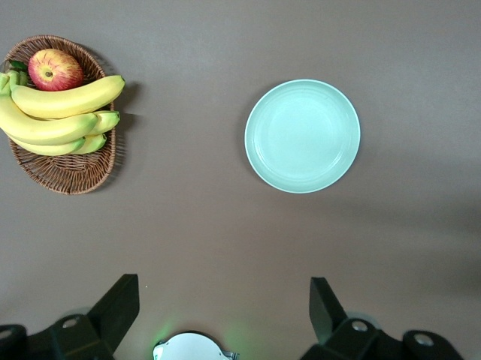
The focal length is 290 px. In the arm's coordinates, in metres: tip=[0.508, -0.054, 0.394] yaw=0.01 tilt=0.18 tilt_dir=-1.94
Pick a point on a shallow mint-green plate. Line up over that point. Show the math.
Shallow mint-green plate: at (303, 131)
Where the gripper would land: (250, 165)
Error right in the image ≈ 0.095 m
Error up in the image ≈ 0.058 m
Image right, in the arm's axes = (cos(yaw), sin(yaw)) = (cos(0.01), sin(0.01)) = (1.000, 0.010)
Image up, in the arm's axes = (-sin(yaw), cos(yaw)) = (-0.010, 1.000)
Move = error right × image right + error up × image up = 0.095 × (1.000, 0.010) + 0.058 × (-0.010, 1.000) = (0.094, 0.059) m
Goal = tip + move = (0.508, -0.054) + (0.094, 0.059) = (0.602, 0.005) m
Distance to move = √(0.094² + 0.059²) = 0.111 m
Already lined up (within 0.02 m)? 0.111 ≥ 0.02, so no
